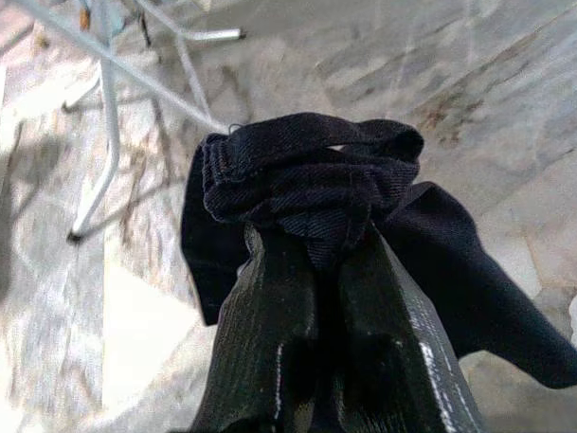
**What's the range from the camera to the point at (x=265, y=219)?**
Approx. 0.073 meters.

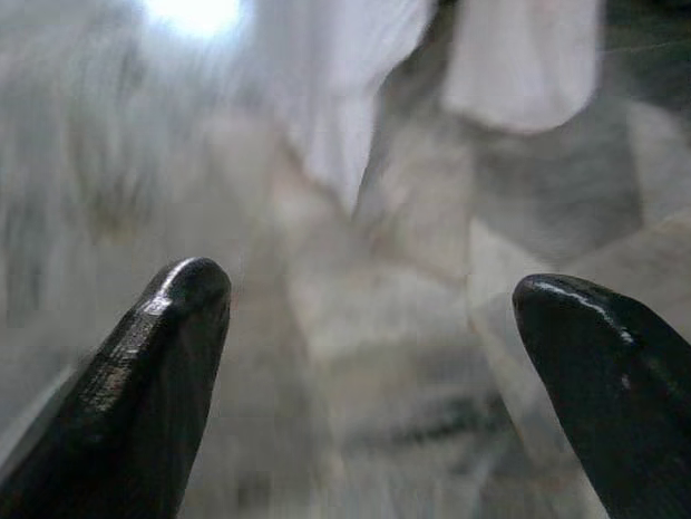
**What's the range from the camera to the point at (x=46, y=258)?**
Approx. 0.927 meters.

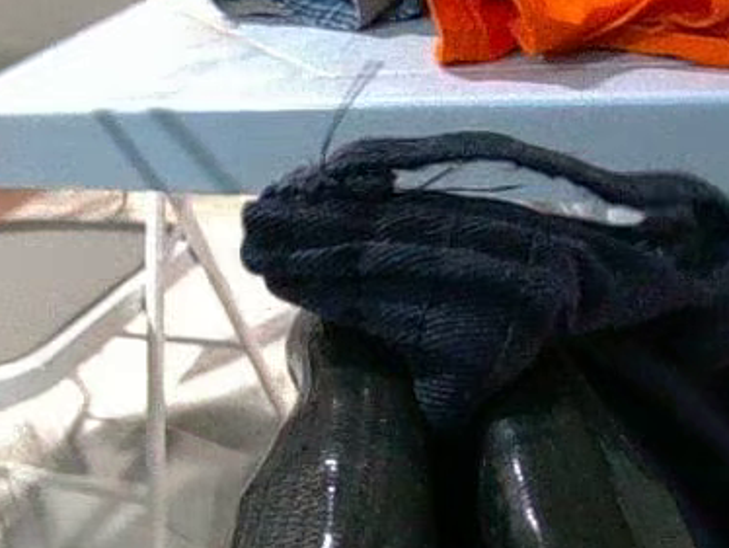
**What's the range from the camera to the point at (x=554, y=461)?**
Approx. 0.062 meters.

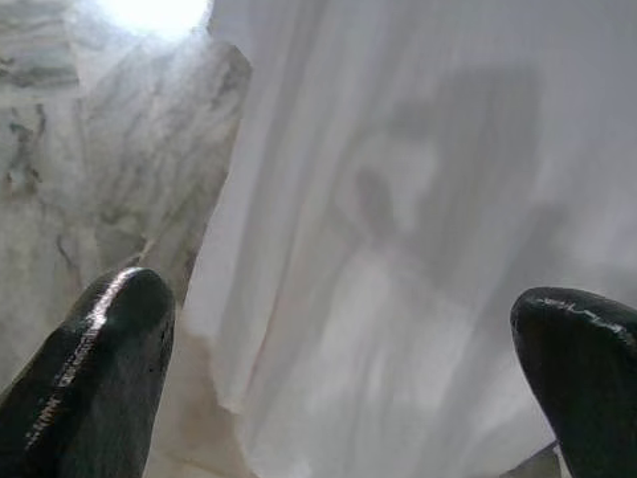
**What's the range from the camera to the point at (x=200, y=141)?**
Approx. 1.035 meters.

